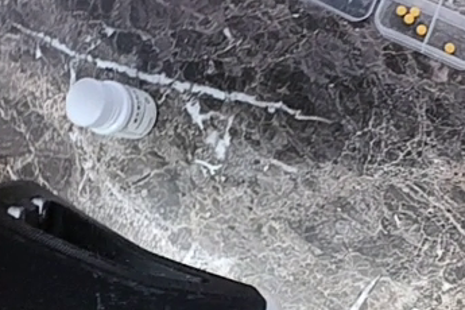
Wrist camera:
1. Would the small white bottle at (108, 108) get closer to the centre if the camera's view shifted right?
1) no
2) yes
1
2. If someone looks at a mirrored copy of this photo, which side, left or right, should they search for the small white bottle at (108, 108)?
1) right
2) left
1
